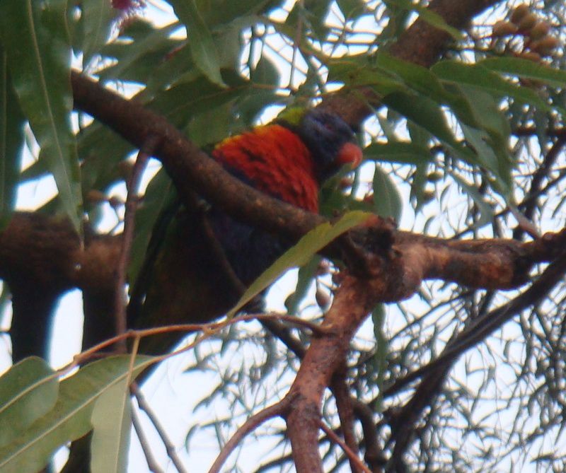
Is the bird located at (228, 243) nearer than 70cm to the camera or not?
no

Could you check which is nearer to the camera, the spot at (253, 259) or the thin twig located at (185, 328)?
The thin twig located at (185, 328).

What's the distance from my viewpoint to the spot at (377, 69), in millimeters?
The camera is 851mm from the spot at (377, 69).

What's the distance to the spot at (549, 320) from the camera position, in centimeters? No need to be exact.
About 118cm.

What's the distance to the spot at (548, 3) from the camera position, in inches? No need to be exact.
46in.

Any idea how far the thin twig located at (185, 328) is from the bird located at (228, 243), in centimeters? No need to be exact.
Straight line: 34cm.

